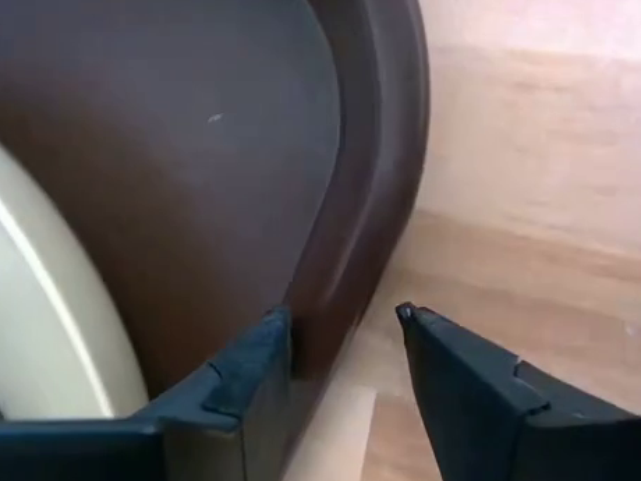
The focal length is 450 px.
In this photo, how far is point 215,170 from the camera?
13.3 centimetres

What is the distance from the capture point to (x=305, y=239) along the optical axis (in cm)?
12.7

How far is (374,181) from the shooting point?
104 millimetres

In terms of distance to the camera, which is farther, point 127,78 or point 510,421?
point 127,78

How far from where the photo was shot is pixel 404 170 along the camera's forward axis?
0.103m

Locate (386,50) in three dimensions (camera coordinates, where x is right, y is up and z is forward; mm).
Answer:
(15, 42, 102)

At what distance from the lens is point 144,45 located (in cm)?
13.4

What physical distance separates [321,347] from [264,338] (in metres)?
0.027

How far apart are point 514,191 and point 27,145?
0.496 ft

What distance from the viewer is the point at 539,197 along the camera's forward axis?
0.100 metres

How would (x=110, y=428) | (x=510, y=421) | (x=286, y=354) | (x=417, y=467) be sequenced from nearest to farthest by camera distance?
(x=110, y=428) < (x=510, y=421) < (x=286, y=354) < (x=417, y=467)

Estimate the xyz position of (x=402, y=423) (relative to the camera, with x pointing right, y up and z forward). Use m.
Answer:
(0.022, -0.050, 0.124)

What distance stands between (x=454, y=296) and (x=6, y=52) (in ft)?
0.527

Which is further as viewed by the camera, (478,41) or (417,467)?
(417,467)

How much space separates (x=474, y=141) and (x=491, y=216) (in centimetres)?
1.8

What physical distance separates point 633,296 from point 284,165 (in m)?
0.089

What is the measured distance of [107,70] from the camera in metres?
0.139

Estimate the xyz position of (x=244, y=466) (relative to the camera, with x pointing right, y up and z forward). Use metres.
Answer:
(-0.010, -0.031, 0.061)

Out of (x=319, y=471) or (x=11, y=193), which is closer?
(x=11, y=193)

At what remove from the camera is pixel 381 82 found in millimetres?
102

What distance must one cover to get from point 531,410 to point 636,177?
0.061m

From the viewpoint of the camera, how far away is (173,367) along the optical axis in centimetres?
14.5

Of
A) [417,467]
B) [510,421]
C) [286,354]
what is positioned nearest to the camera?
[510,421]
